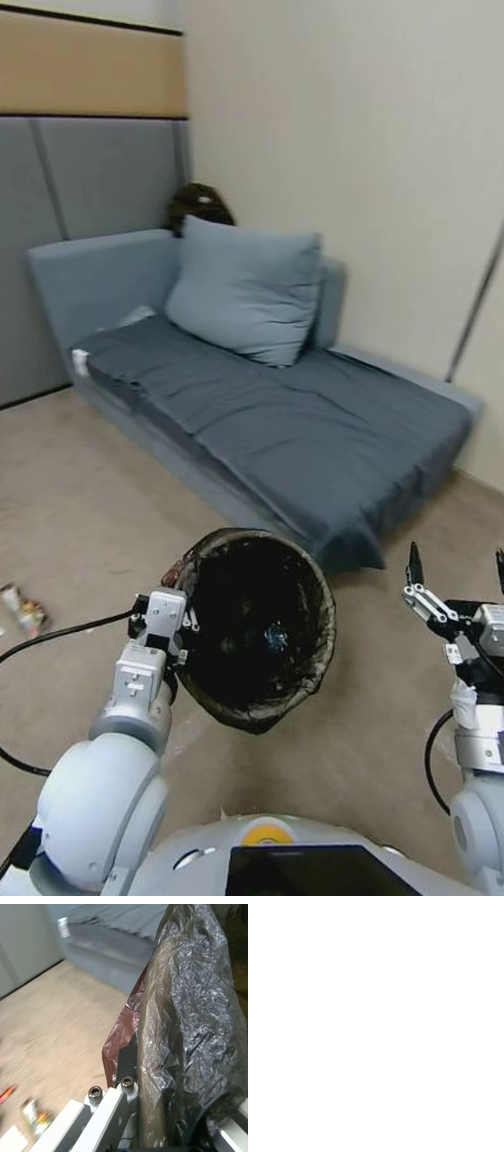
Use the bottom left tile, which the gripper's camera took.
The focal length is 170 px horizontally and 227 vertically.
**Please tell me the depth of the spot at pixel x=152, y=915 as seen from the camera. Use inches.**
31.4 inches

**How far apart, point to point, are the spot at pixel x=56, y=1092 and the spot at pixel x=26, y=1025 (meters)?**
0.475 meters

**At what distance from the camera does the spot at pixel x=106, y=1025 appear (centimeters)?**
87.1 centimeters

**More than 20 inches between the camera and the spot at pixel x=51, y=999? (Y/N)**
Y

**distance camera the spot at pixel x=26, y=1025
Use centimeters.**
99.0 centimeters

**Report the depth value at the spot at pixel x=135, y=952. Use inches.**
24.2 inches

